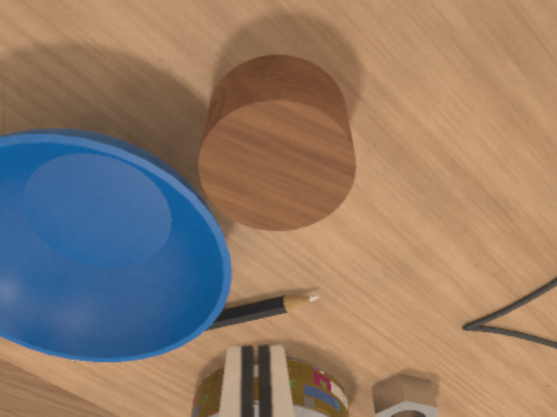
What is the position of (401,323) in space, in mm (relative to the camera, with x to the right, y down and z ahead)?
(60, 56, 286)

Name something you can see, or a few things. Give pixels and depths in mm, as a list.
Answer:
- cylinder (277, 144): 184 mm
- nut (400, 398): 299 mm
- can (312, 416): 278 mm
- bowl (74, 245): 249 mm

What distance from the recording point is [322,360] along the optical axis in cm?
30.4

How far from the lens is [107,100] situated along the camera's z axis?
212 mm

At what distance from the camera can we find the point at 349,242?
0.25 m

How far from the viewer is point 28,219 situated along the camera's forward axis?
0.24m

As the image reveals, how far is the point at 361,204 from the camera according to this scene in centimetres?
24.0

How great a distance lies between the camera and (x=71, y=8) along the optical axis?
0.628ft

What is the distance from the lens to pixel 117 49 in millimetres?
200

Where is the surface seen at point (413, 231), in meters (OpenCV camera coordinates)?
(0.058, 0.010, 0.249)

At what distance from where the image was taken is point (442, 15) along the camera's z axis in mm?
192
